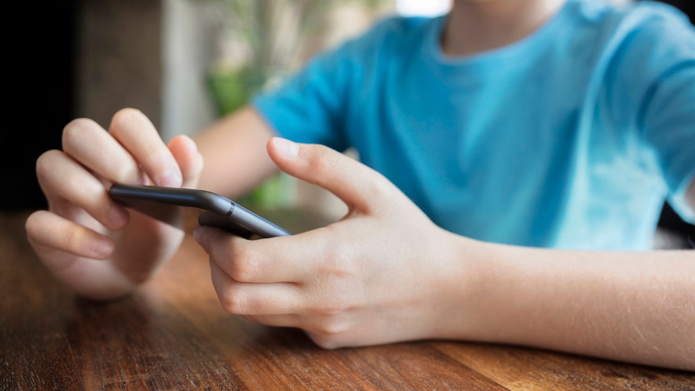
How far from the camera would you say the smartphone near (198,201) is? approximately 40.1 centimetres
